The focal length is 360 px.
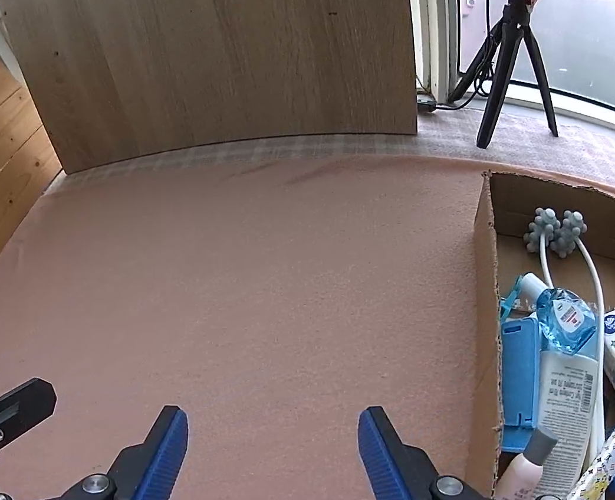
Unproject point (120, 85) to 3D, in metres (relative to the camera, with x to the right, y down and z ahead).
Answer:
(-0.244, -0.239, 0.417)

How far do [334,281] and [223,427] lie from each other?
13.8 cm

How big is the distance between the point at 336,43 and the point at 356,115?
9.2cm

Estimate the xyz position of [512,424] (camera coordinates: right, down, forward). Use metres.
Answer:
(0.119, 0.090, 0.164)

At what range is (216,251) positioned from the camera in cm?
32.7

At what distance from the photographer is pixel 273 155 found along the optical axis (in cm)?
42.2

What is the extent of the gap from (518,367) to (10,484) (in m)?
0.410

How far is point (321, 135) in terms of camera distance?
1.434 ft

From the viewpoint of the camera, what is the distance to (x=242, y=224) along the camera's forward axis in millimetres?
346

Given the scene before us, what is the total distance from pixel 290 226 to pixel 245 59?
22.2 centimetres

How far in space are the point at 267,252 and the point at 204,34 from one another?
0.282 metres

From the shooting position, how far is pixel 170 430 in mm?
82

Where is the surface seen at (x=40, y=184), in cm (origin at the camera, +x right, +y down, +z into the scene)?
(-45.2, -13.8, 50.3)

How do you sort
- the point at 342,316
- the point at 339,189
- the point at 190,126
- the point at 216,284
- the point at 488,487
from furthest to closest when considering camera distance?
the point at 190,126 → the point at 339,189 → the point at 216,284 → the point at 342,316 → the point at 488,487

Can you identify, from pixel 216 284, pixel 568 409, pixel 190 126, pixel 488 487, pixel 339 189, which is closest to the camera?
pixel 488 487

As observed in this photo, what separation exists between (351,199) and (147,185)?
26.0 cm

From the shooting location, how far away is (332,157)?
0.393m

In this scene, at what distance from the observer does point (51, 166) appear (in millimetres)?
525

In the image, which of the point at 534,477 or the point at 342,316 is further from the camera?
the point at 342,316

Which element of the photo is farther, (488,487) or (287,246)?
(287,246)

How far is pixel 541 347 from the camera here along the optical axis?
17.5 centimetres

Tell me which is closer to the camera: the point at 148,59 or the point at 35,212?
the point at 148,59

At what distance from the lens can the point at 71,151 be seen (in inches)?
19.36
